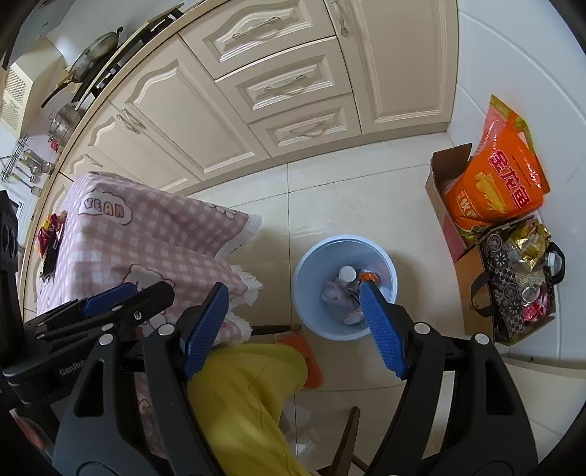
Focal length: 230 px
- farthest of the surface at x=355, y=144 and the surface at x=375, y=314: the surface at x=355, y=144
- sensor-to-surface at x=307, y=114 distance: 0.75 m
- more distant of the surface at x=328, y=380 / the surface at x=262, y=139: the surface at x=262, y=139
